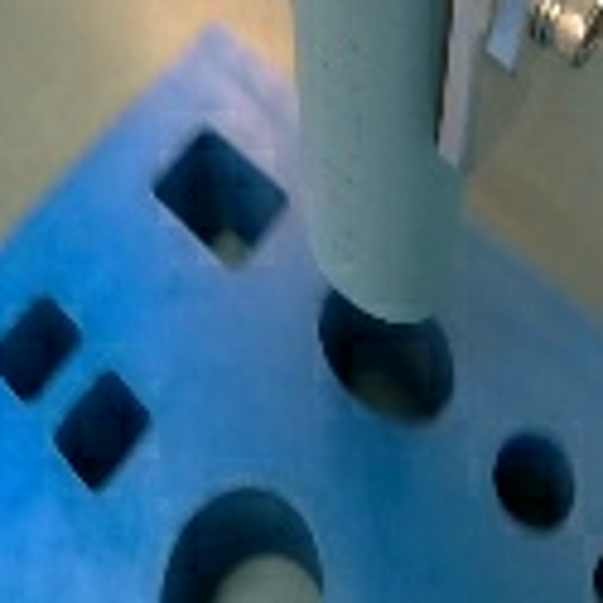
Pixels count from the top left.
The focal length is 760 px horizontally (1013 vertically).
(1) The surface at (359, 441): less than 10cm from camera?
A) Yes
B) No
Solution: B)
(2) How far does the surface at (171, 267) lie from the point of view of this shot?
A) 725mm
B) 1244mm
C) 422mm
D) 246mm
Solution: D)
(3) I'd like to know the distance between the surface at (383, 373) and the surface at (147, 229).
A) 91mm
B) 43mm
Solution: A)
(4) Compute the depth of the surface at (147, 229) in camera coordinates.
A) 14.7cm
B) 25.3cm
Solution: B)
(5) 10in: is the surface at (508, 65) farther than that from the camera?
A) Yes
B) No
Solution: B)
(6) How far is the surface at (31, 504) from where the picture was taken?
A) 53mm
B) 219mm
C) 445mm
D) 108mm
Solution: B)
